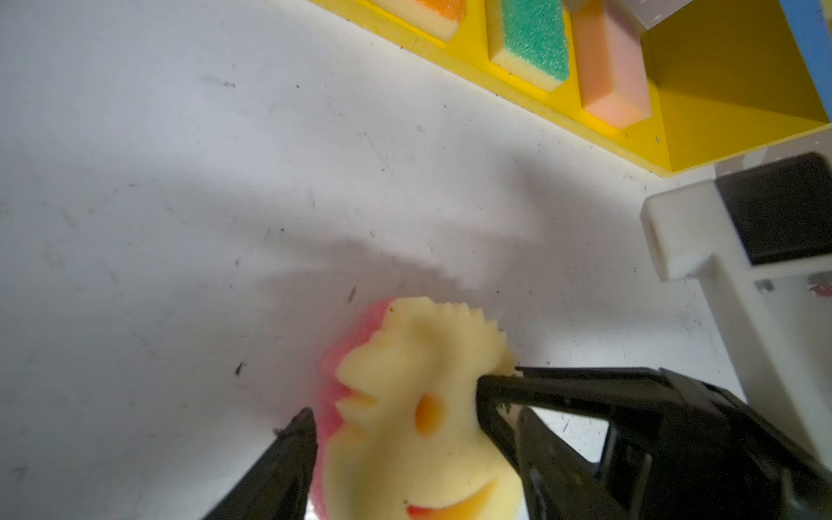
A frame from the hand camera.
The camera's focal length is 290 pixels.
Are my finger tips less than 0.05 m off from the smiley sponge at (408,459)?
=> yes
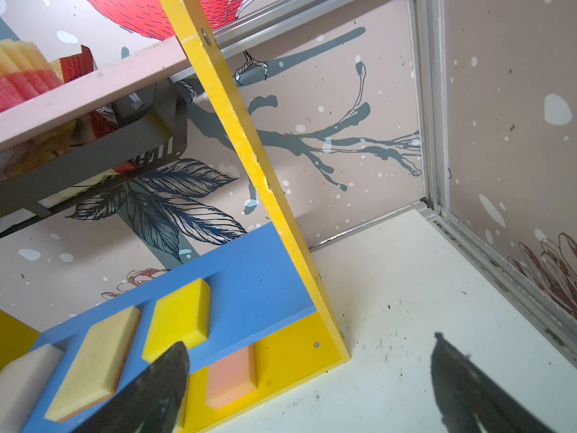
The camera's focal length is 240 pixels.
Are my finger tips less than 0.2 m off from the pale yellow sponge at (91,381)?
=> no
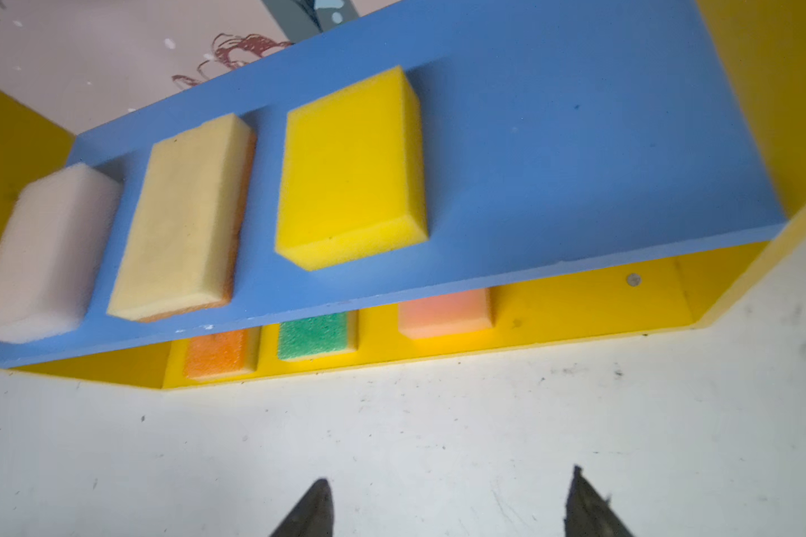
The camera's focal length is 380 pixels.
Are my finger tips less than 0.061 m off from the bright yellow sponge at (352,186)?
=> no
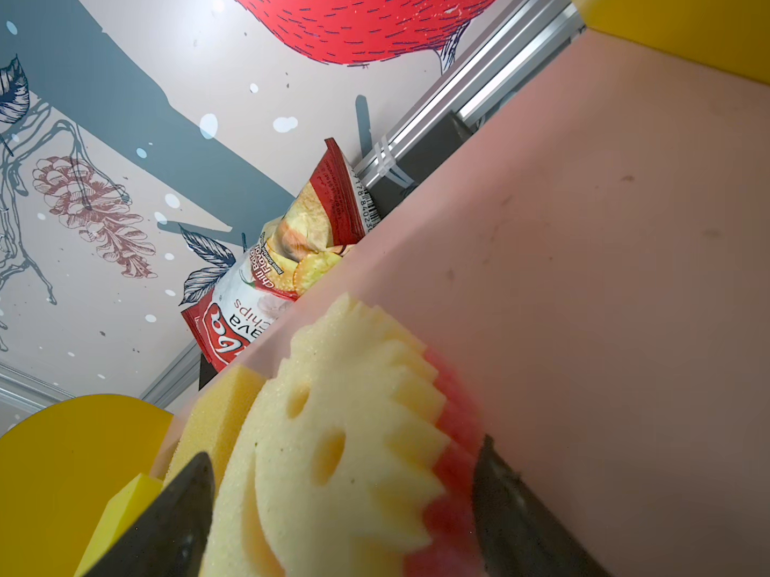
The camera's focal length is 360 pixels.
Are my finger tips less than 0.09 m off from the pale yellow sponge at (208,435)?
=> no
